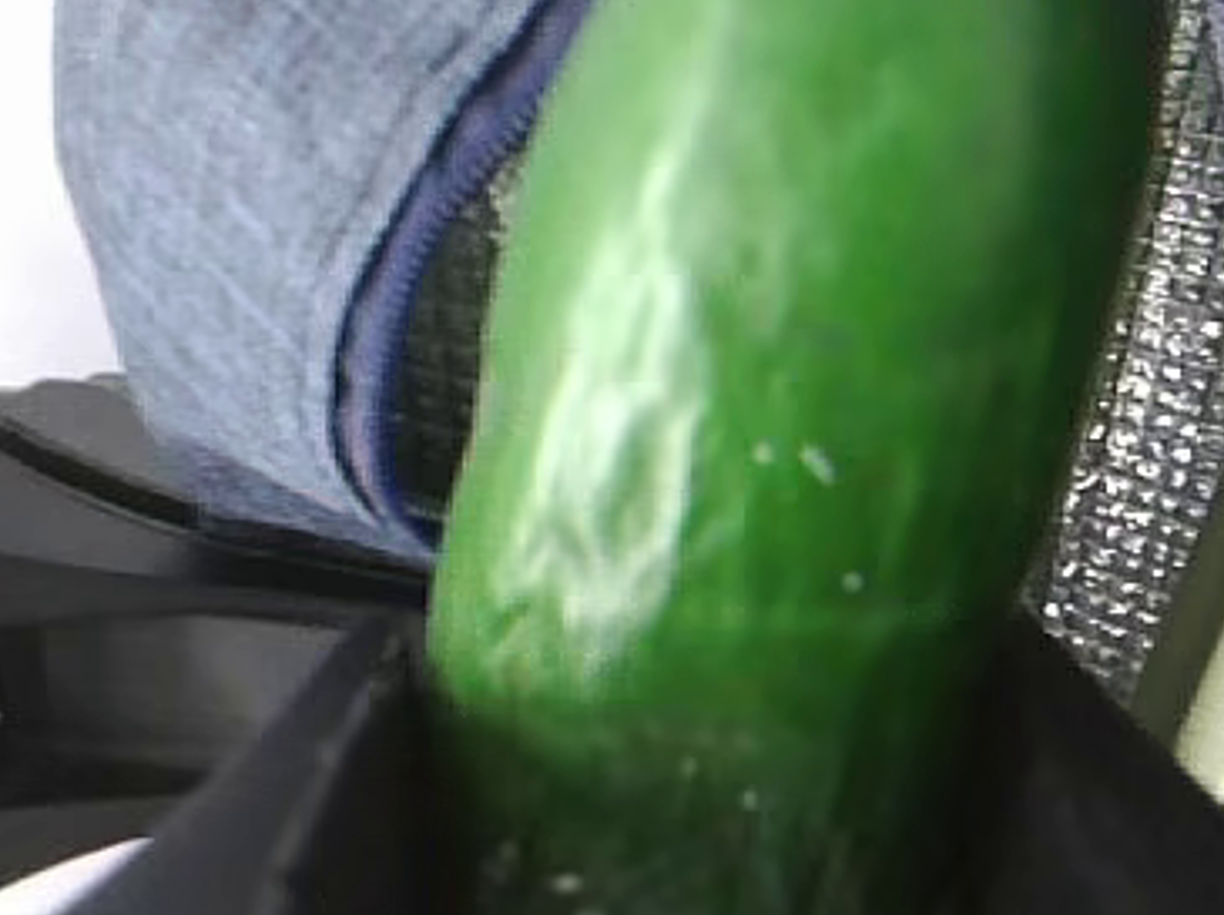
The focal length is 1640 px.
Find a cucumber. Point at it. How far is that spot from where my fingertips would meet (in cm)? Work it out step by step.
Where the fingertips would meet: pixel (682, 720), depth ≈ 12.1 cm
Cucumber: pixel (793, 303), depth ≈ 8.7 cm
Forward = object depth - fingertip depth = 8.7 - 12.1 = -3.4 cm
Right of the fingertips ≈ 0.6 cm
Down from the fingertips ≈ -2.9 cm
Straight-line distance = √(forward² + right² + down²) = √((-3.4)² + 0.6² + (-2.9)²) = 4.5 cm
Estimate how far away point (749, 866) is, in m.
0.097
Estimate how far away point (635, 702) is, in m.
0.094
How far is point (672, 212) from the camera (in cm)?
8.7
